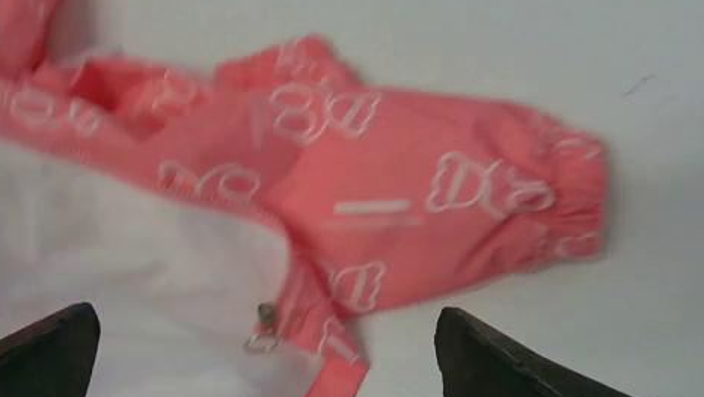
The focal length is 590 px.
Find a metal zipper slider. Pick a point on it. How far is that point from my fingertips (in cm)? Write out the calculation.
Where the fingertips would meet: at (263, 319), depth ≈ 14.9 cm
Metal zipper slider: at (264, 340), depth ≈ 34.5 cm
Forward = object depth − fingertip depth = 34.5 − 14.9 = 19.6 cm
Right of the fingertips ≈ -0.7 cm
Down from the fingertips ≈ 3.7 cm
Straight-line distance = √(forward² + right² + down²) = √(19.6² + (-0.7)² + 3.7²) = 20.0 cm
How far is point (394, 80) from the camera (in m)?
0.39
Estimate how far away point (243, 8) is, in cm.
43.5
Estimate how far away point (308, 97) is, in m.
0.35
